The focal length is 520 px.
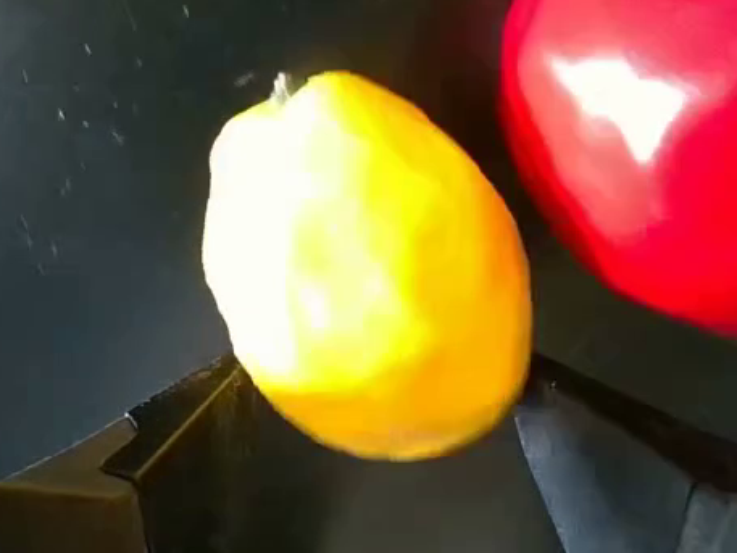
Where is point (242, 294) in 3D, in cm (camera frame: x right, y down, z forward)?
(-2.0, 0.3, 8.1)

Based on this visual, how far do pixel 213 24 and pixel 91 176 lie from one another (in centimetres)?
4.3

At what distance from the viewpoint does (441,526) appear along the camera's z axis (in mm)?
158

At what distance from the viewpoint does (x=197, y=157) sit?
10.9cm

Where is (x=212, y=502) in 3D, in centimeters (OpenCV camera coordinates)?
(-2.4, 3.5, 7.9)

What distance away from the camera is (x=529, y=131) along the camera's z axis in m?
0.075

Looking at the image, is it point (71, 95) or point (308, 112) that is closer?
point (308, 112)

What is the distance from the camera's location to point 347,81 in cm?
7.9

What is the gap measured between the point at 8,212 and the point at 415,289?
0.098 m

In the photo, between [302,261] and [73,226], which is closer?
[302,261]

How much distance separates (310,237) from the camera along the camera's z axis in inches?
2.98

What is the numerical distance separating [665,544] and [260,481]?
114 mm

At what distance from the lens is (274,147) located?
0.078 meters

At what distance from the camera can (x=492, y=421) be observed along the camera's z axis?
0.086 m

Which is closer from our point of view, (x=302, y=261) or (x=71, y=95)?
(x=302, y=261)

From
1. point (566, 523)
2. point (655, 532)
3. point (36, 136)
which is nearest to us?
point (655, 532)

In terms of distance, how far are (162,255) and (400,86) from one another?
65mm

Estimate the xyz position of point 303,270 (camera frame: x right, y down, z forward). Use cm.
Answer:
(-1.0, -0.1, 7.7)

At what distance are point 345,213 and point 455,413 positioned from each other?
0.036 m

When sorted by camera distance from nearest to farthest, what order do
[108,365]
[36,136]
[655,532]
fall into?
[655,532] < [36,136] < [108,365]

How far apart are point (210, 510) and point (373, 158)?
0.191ft

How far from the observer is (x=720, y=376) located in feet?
0.436

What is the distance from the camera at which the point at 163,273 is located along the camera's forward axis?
121 millimetres
